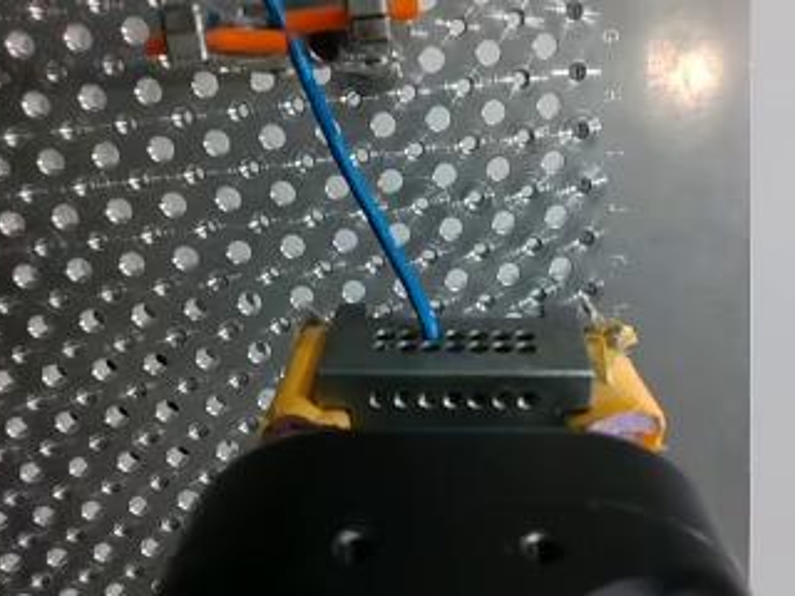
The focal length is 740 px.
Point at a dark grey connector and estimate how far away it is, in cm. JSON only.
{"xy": [450, 361], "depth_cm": 11.9}
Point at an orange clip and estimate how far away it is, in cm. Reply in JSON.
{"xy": [264, 38], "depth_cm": 11.0}
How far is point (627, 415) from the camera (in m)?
0.117
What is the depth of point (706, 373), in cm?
30.2
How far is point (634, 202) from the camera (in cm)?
28.1
